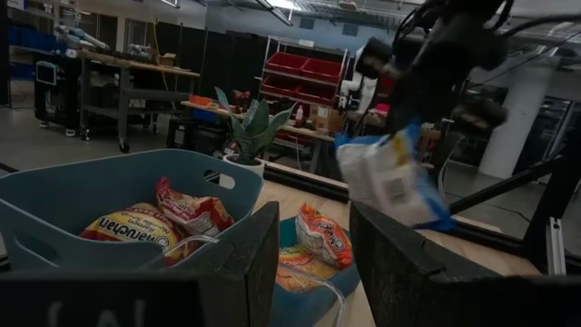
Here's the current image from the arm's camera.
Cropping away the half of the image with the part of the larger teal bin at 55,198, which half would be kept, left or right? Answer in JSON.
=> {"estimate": "right"}
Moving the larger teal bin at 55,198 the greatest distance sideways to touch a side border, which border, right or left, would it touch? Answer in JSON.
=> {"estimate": "right"}
